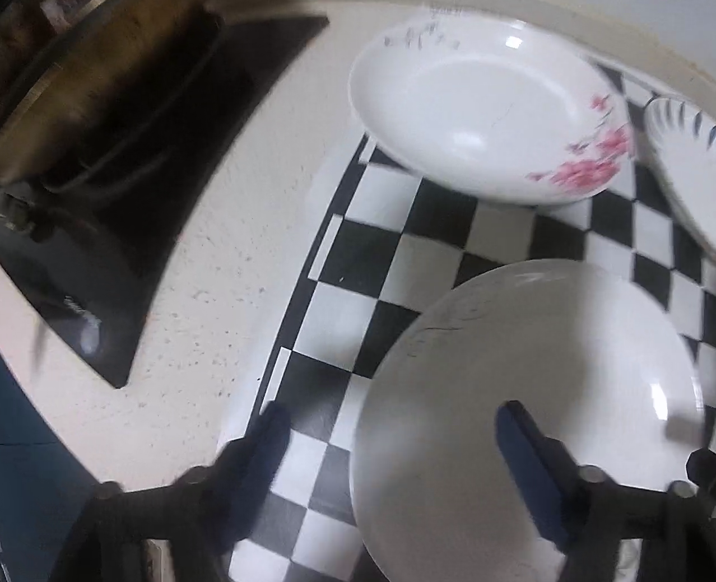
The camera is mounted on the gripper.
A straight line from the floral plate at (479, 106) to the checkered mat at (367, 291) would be 18.9 cm long.
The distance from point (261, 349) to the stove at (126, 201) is 19.9 cm.
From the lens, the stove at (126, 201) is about 25.8 cm away.
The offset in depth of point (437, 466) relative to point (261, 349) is -4.6 cm.
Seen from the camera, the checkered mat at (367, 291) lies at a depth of 22.1 cm.
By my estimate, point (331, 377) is 21.1 cm from the camera.
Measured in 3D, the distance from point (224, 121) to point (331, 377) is 25.9 cm.
